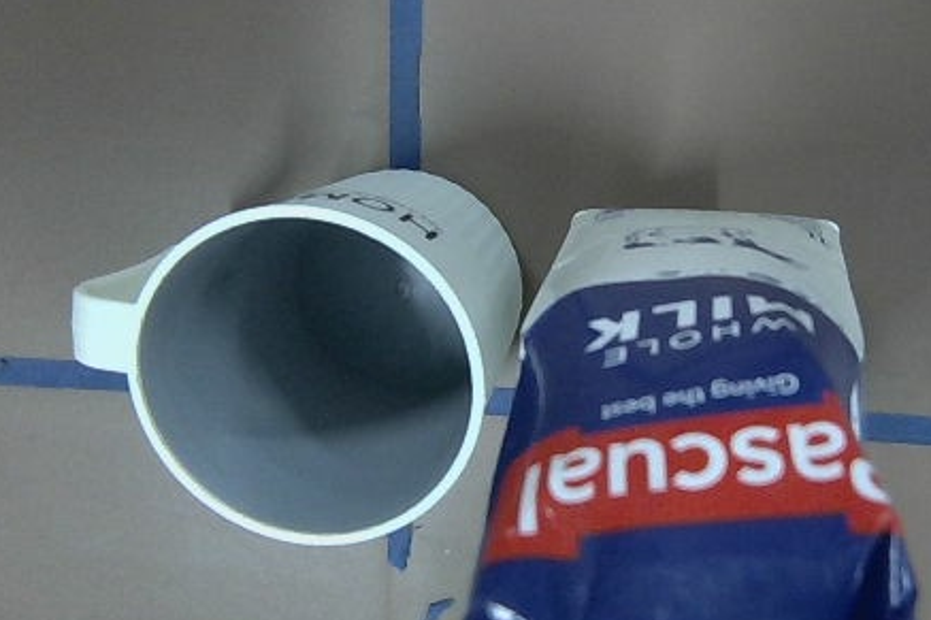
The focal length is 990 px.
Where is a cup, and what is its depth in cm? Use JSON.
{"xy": [309, 352], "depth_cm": 31.8}
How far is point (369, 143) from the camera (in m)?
0.311
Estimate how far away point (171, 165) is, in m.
0.316
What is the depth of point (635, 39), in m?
0.297
